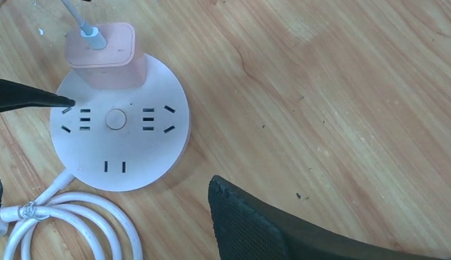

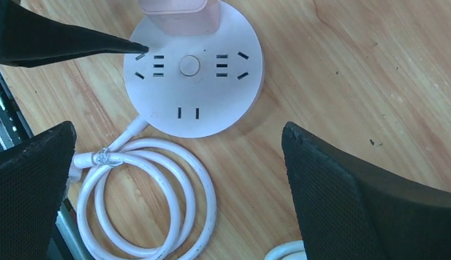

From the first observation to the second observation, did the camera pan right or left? left
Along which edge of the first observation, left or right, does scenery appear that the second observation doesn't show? right
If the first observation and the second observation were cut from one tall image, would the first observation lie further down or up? up
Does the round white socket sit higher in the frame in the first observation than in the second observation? no
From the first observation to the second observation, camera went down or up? down
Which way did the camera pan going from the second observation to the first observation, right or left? right
